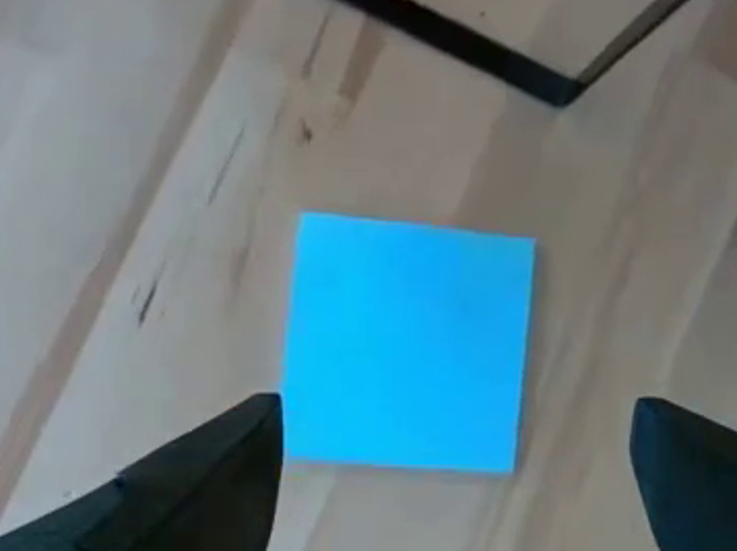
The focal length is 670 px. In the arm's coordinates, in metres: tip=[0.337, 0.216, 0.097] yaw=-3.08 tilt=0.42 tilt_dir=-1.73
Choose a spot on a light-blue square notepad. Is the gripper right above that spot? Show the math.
Light-blue square notepad: pixel (407, 341)
Where the gripper would land: (412, 392)
Gap right in the picture ~ -0.001 m
Gap up in the picture ~ 0.016 m
Picture right, in the arm's axes = (cos(yaw), sin(yaw)) = (cos(-3.08), sin(-3.08)) = (-0.998, -0.062)
Picture up, in the arm's axes = (-sin(yaw), cos(yaw)) = (0.062, -0.998)
Move = gap right * picture right + gap up * picture up = -0.001 * (-0.998, -0.062) + 0.016 * (0.062, -0.998) = (0.002, -0.016) m
Goal = tip + move = (0.337, 0.216) + (0.002, -0.016) = (0.339, 0.200) m
Distance to move = sqrt(0.002**2 + (-0.016)**2) = 0.016 m
Lined up (within 0.02 m)? 0.016 < 0.02, so yes
